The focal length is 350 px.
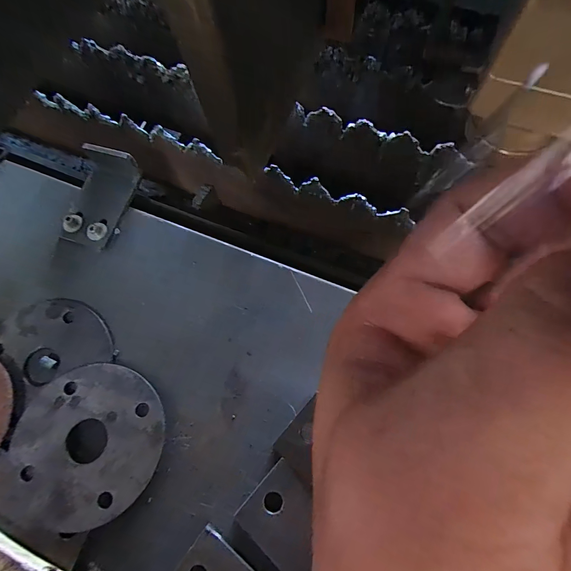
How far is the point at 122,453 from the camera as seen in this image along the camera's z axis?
0.251 metres

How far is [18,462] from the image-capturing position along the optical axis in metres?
0.251

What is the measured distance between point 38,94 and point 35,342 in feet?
0.849

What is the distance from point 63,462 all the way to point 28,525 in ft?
0.135

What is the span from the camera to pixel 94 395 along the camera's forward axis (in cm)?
26.8

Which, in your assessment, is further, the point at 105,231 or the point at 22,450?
the point at 105,231

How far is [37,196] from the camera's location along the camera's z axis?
431 mm

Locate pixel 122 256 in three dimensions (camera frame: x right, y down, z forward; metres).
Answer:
(-0.145, -0.026, 0.316)

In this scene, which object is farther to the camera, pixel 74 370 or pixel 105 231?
pixel 105 231

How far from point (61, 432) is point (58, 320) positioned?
0.297 ft

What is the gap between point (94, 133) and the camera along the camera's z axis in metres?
0.395

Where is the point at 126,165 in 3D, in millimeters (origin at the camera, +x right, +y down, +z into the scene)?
(-141, -106, 313)

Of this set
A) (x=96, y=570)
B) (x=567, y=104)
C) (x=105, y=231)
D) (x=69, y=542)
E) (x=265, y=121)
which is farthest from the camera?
(x=105, y=231)

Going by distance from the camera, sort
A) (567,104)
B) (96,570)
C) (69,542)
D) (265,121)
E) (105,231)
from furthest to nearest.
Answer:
(105,231) > (69,542) > (96,570) > (265,121) > (567,104)

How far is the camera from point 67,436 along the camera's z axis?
0.256 m

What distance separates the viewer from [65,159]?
527mm

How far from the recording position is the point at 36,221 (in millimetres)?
440

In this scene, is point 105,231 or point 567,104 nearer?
point 567,104

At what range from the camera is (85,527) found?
0.232m

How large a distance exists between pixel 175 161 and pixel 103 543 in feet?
1.106

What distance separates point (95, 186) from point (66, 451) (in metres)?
0.230

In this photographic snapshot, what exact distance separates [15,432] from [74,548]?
3.59 inches

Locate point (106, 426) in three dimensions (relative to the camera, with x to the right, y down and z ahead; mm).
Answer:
(-131, 103, 259)
